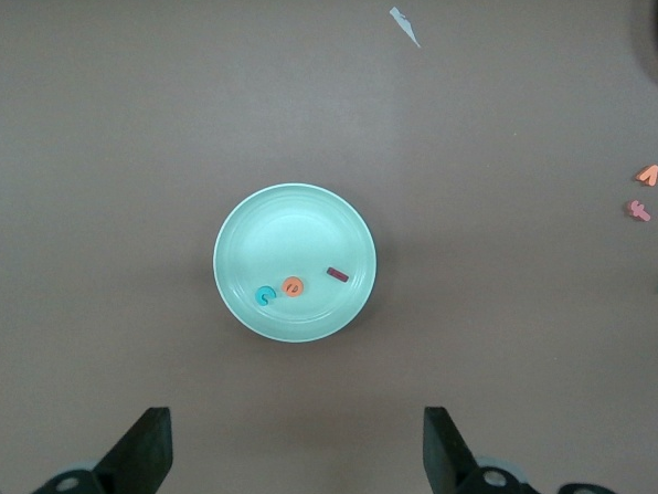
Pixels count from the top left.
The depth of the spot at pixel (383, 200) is 21.3 in.
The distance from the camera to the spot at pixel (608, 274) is 22.2 in.
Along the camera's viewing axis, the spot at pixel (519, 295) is 22.2 in out.
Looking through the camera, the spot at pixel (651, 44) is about 20.5 in away.
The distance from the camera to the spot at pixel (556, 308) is 22.4 in.
